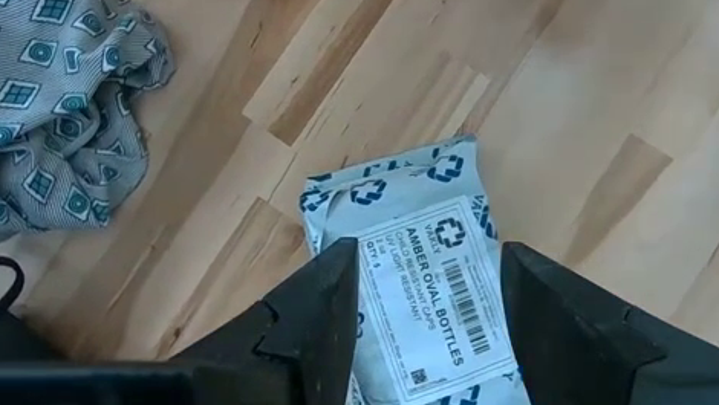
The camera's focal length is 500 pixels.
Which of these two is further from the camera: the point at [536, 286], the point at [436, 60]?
point at [436, 60]
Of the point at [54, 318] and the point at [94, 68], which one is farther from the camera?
point at [54, 318]
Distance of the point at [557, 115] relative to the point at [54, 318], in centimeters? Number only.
37.2
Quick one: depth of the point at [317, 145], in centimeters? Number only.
33.9
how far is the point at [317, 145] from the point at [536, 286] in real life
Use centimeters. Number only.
26.5
